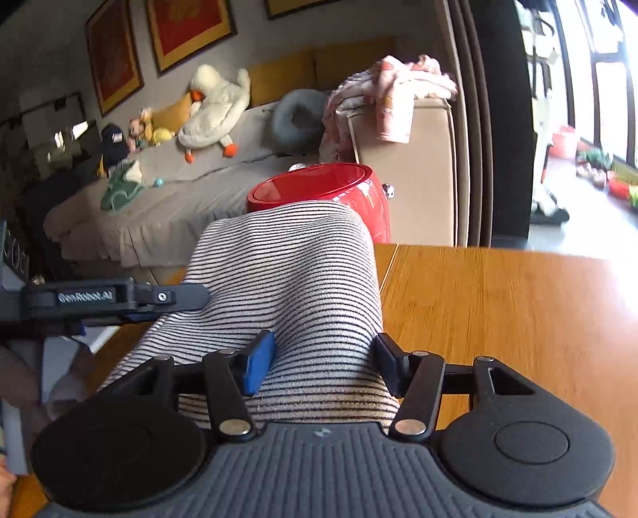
How far does the camera sit from the surface at 76,206 (m)? Round it. Tell me briefly.
It's roughly 1.7 m from the lens.
How far does the camera sit from the surface at 523,224 (m)? Round it. Tell me briefly.
It's roughly 1.1 m from the lens.
How far does the camera sit from the surface at 204,65 (m)? Round it. Tell me briefly.
It's roughly 1.4 m from the lens.
How far does the camera sit from the surface at 122,128 (m)? Round it. Tell me briefly.
It's roughly 1.9 m from the lens.
How far does the camera sit from the surface at 175,79 (m)? Round it. Tell me briefly.
It's roughly 1.5 m from the lens.
The surface at 371,304 or the surface at 171,431, which one's closer? Tell me briefly.
I'd say the surface at 171,431.
